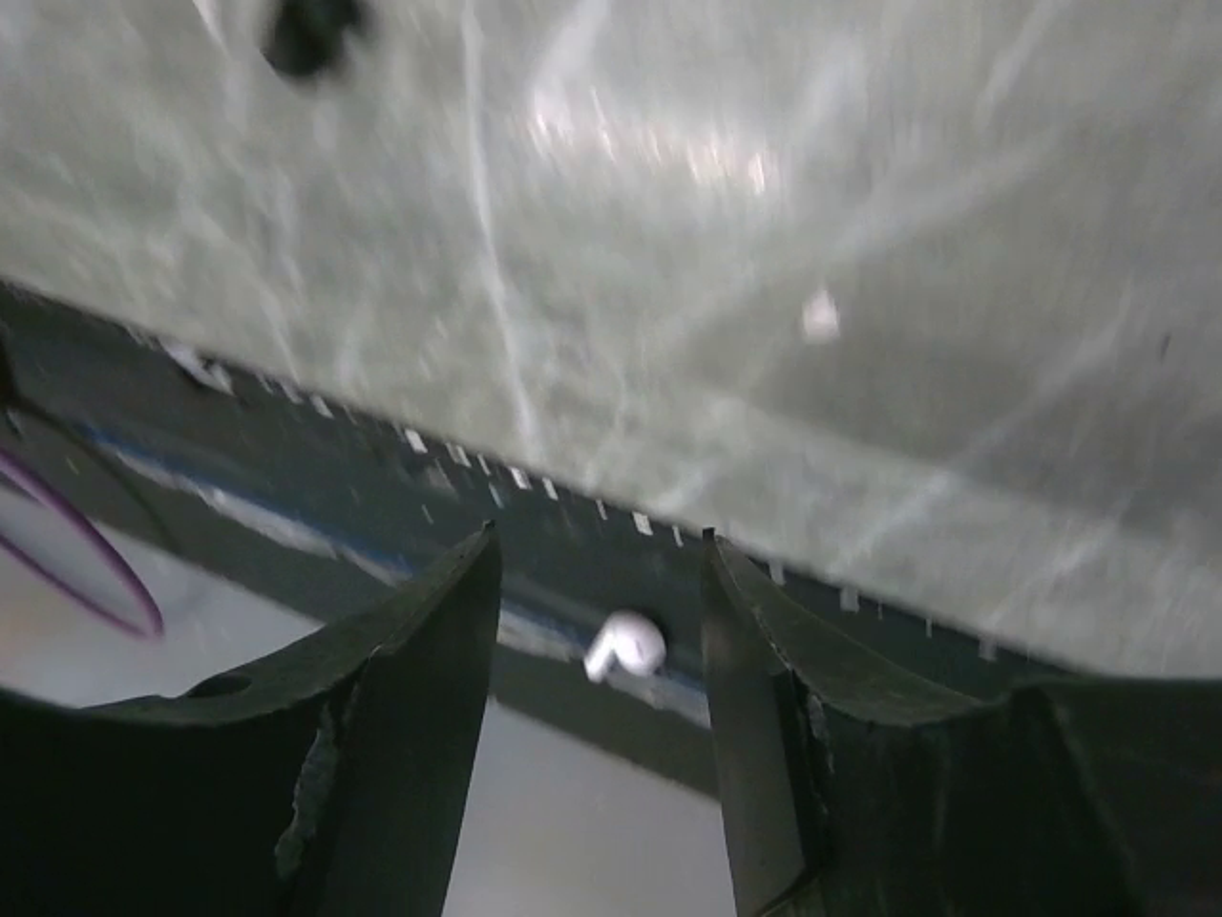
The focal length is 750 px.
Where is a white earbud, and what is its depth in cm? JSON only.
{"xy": [631, 640], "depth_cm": 24.2}
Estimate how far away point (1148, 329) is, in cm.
14.6
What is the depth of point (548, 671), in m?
0.274
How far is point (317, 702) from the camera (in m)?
0.066
